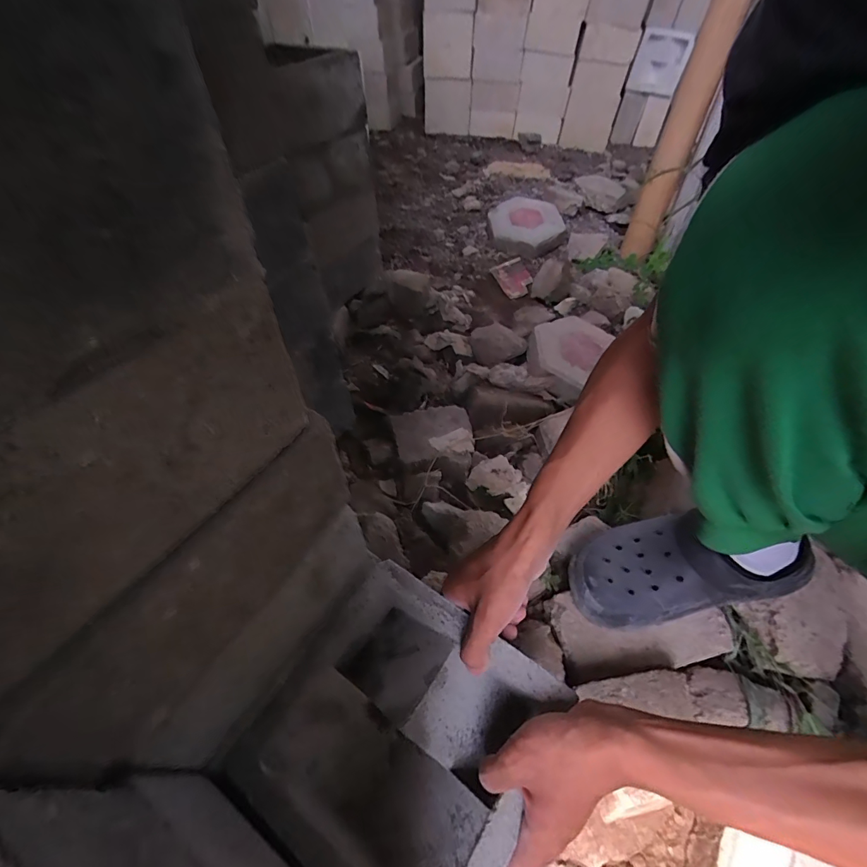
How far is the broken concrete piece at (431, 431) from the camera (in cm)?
72.9
